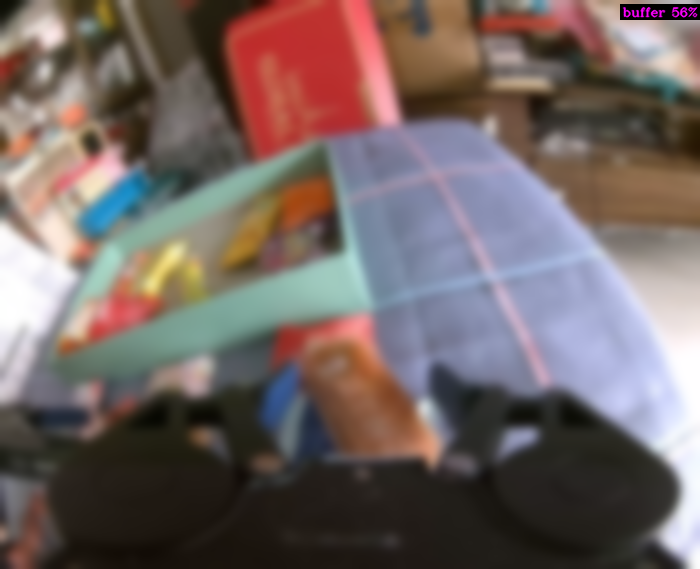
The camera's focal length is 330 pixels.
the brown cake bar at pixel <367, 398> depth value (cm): 14.5
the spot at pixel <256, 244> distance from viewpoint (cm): 31.7
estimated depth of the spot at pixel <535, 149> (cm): 65.3
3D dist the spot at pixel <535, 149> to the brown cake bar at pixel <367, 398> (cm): 76.3
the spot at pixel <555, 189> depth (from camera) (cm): 67.9
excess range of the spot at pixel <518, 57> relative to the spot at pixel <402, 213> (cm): 20.4
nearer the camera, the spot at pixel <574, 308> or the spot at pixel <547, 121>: spot at pixel <574, 308>
